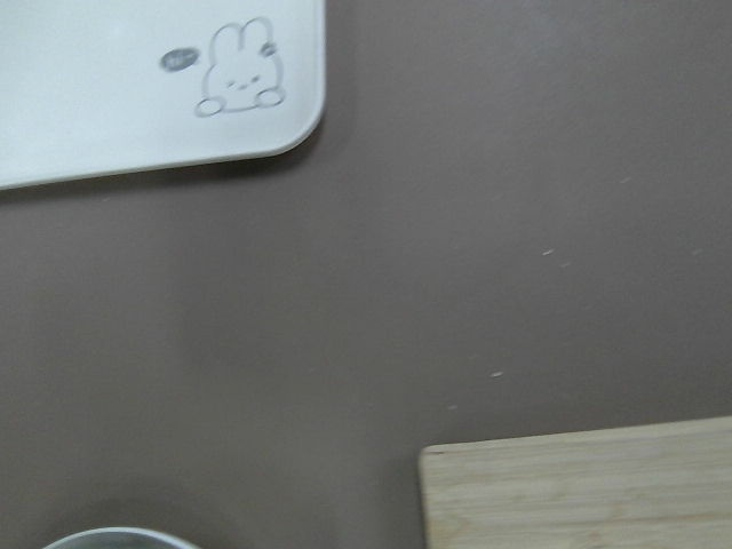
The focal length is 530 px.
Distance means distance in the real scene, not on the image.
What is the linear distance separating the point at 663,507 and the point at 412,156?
21.8 cm

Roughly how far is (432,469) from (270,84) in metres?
0.25

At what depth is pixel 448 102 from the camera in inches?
12.20

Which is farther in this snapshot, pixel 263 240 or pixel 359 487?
pixel 263 240

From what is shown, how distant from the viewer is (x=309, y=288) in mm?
310

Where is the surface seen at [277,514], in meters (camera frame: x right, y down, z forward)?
(-0.050, 0.133, 0.292)

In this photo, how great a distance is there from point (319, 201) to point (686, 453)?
229 millimetres

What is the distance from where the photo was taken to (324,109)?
32.7 cm

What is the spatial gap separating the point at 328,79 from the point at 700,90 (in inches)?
8.21

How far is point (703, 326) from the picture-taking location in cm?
26.3

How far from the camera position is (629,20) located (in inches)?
11.63

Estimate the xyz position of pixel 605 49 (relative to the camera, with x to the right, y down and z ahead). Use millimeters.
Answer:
(133, -125, 296)

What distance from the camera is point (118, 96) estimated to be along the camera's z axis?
1.189ft

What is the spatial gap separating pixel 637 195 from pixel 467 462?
0.542 feet

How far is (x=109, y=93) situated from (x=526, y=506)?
0.36 meters

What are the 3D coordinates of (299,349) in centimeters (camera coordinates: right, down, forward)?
(-3.9, 4.4, 30.5)

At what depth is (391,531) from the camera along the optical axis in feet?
0.91

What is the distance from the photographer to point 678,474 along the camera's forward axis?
0.24m

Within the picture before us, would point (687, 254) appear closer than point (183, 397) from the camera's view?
Yes

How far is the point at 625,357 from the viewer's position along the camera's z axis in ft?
0.88

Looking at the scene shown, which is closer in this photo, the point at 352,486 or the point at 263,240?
the point at 352,486
